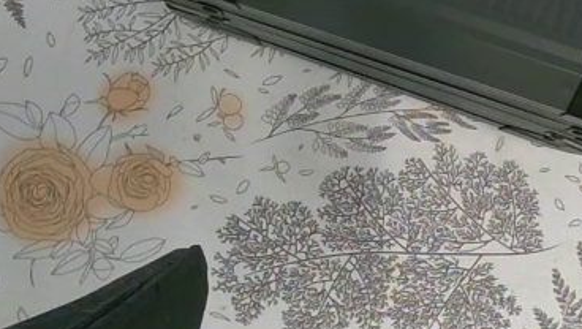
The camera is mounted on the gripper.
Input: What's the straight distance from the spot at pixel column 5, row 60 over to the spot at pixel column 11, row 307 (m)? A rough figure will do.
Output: ~0.11 m
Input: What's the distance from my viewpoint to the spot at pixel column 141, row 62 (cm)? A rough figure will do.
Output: I'd say 32 cm.
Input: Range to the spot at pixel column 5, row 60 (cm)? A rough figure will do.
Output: Approximately 32 cm.
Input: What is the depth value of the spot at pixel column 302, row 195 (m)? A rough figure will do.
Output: Roughly 0.32 m.
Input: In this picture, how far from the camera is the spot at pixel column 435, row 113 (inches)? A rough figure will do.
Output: Around 12 in.
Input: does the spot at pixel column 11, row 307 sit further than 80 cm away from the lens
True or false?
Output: false
